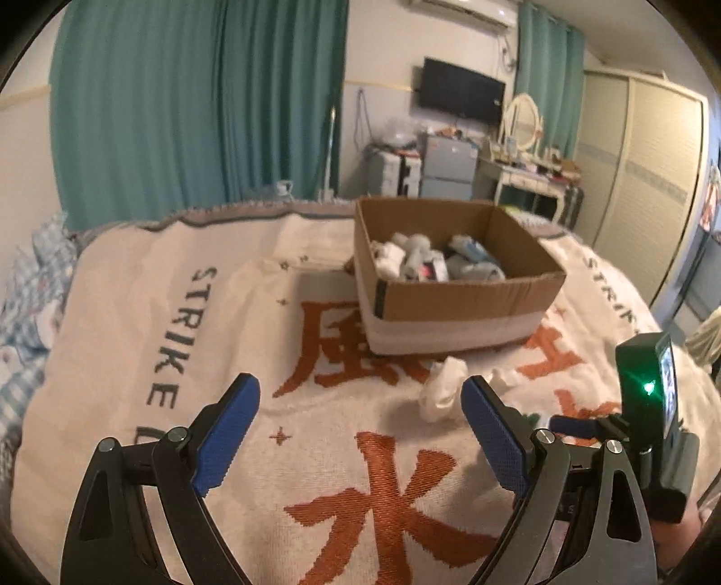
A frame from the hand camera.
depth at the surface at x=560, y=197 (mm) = 1716
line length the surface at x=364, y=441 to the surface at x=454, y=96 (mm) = 2236
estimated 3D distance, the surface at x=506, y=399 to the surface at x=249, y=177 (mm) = 2117
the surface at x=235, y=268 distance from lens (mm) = 371
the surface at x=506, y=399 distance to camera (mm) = 240
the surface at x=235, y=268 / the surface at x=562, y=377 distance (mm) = 456
